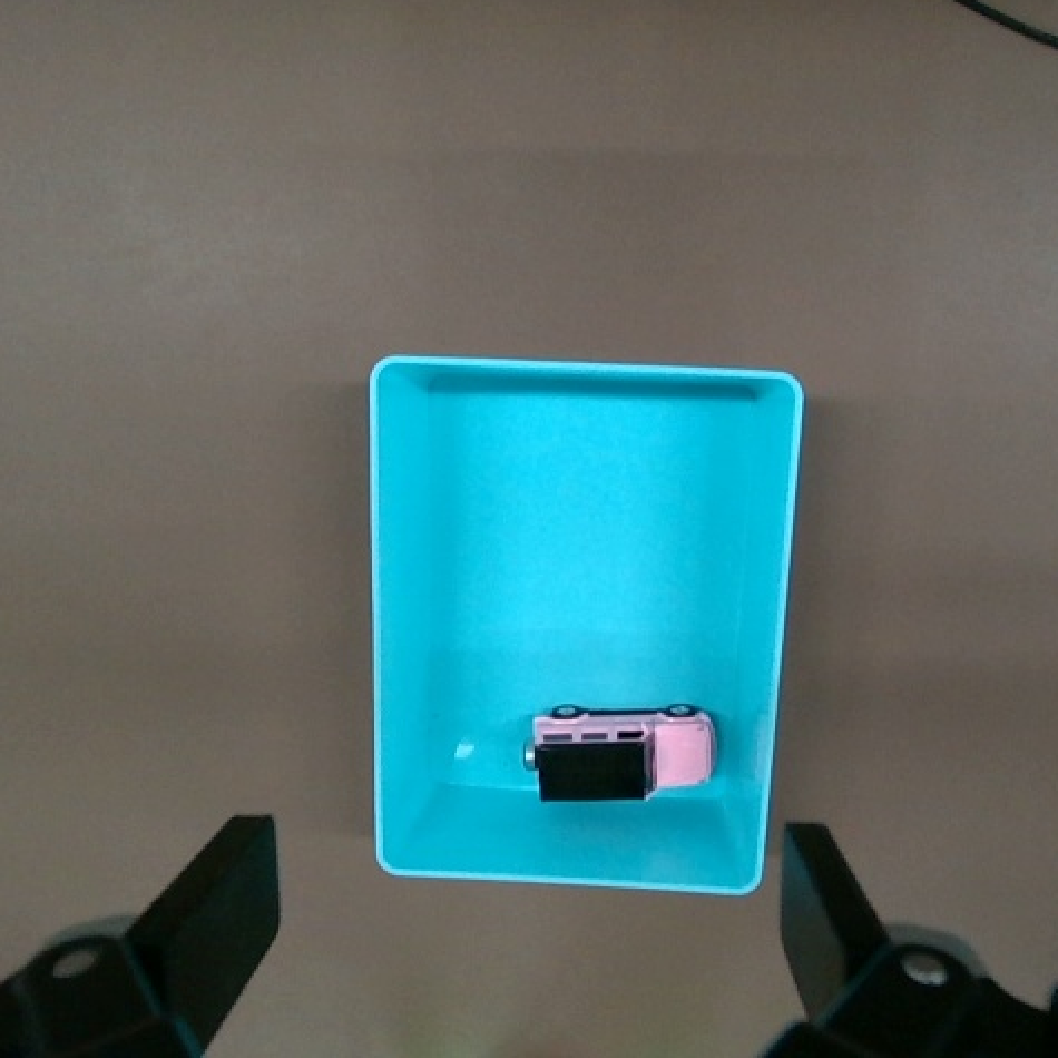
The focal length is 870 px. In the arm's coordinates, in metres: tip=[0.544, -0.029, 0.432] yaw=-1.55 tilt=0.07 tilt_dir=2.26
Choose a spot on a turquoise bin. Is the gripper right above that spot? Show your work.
Turquoise bin: pixel (580, 522)
Going straight down, the gripper lands at: (605, 517)
Offset right in the image ≈ -0.017 m
Offset up in the image ≈ -0.004 m
Image right, in the arm's axes = (cos(yaw), sin(yaw)) = (cos(-1.55), sin(-1.55)) = (0.021, -1.000)
Image up, in the arm's axes = (-sin(yaw), cos(yaw)) = (1.000, 0.021)
Move = offset right × image right + offset up × image up = -0.017 × (0.021, -1.000) + (-0.004) × (1.000, 0.021) = (-0.004, 0.017) m
Goal = tip + move = (0.544, -0.029) + (-0.004, 0.017) = (0.540, -0.012) m
Length of the move = √((-0.004)² + 0.017²) = 0.017 m
Lined up (within 0.02 m)? 0.017 < 0.02, so yes
